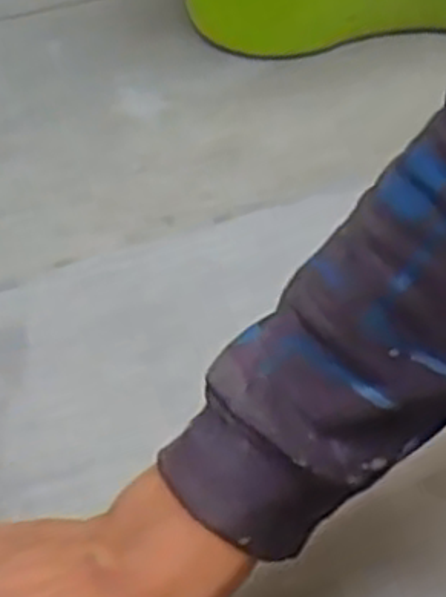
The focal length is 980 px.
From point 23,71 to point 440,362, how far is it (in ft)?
2.484

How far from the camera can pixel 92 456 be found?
0.524 m

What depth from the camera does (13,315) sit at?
592 mm

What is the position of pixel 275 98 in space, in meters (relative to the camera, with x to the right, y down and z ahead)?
(0.050, -0.191, 0.929)

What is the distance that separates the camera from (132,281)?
601mm

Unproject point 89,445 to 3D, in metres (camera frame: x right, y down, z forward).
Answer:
(-0.068, 0.076, 0.528)

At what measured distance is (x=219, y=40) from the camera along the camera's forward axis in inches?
36.15

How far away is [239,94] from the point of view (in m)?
0.937

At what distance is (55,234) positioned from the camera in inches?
32.39

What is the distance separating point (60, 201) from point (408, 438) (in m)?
0.557

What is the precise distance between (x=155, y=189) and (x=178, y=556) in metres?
0.542

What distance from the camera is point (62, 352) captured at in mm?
569

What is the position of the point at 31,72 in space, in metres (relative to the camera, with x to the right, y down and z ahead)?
(-0.188, -0.225, 0.995)

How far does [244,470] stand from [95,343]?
247 millimetres

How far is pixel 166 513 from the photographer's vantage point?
13.88 inches

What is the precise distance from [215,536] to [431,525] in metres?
0.165

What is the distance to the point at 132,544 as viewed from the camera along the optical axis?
1.171 ft
